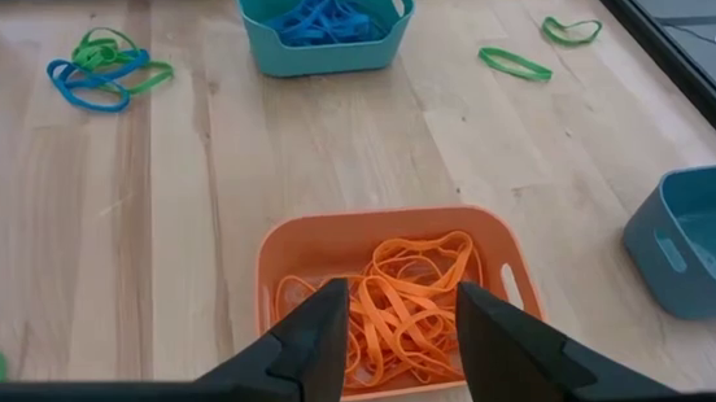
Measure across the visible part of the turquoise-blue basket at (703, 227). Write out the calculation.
Actual size ≈ 11.1 cm
Edge pixels: (701, 169), (701, 318)
Size in the image = 318 − 169 = 149 px
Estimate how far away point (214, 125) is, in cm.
35.2
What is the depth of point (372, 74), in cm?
40.9
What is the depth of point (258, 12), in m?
0.409
